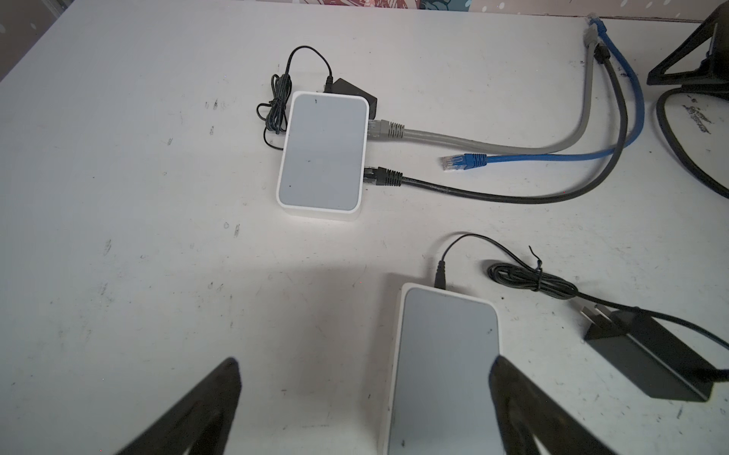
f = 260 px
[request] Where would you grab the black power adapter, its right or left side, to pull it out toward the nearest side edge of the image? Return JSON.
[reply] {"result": "right"}
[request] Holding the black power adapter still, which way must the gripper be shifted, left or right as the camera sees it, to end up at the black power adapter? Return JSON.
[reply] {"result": "right"}
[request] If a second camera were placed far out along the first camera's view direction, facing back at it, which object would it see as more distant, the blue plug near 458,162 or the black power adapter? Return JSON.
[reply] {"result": "the black power adapter"}
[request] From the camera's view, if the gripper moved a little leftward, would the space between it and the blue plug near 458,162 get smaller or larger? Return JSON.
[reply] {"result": "larger"}
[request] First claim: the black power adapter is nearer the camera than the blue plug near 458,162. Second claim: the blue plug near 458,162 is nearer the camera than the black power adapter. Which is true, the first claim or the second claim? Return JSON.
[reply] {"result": "the first claim"}
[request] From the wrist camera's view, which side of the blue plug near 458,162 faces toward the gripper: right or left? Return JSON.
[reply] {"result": "left"}
